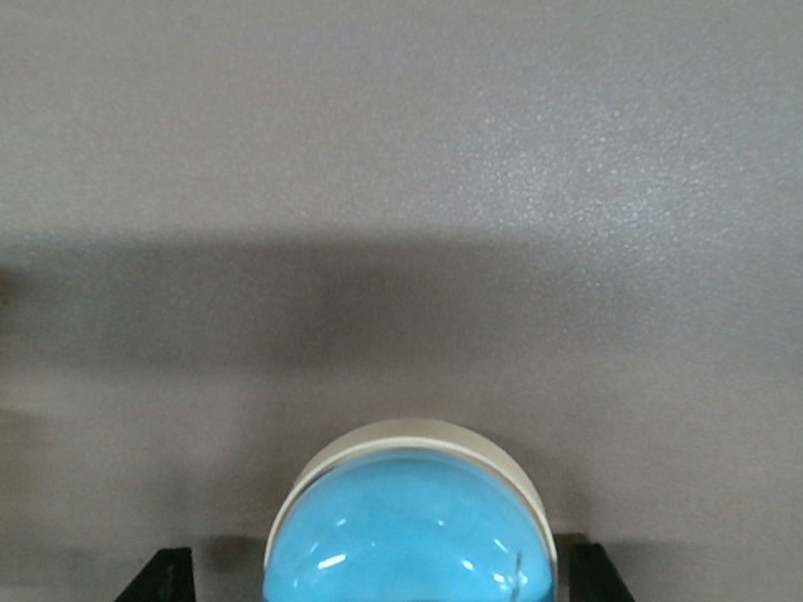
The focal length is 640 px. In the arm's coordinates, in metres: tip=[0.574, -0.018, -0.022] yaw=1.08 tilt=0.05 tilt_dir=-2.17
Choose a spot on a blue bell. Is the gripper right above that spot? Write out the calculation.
Blue bell: pixel (412, 576)
Going straight down, the gripper lands at: (381, 558)
Offset right in the image ~ 0.012 m
Offset up in the image ~ 0.021 m (as if seen from straight overhead; perspective puts the point's pixel below the landing spot)
Image right, in the arm's axes = (cos(yaw), sin(yaw)) = (cos(1.08), sin(1.08)) = (0.471, 0.882)
Image up, in the arm's axes = (-sin(yaw), cos(yaw)) = (-0.882, 0.471)
Move = offset right * image right + offset up * image up = 0.012 * (0.471, 0.882) + 0.021 * (-0.882, 0.471) = (-0.013, 0.020) m
Goal = tip + move = (0.574, -0.018) + (-0.013, 0.020) = (0.561, 0.002) m
Distance to move = sqrt((-0.013)**2 + 0.020**2) = 0.024 m
Lined up (within 0.02 m)? 0.024 >= 0.02, so no
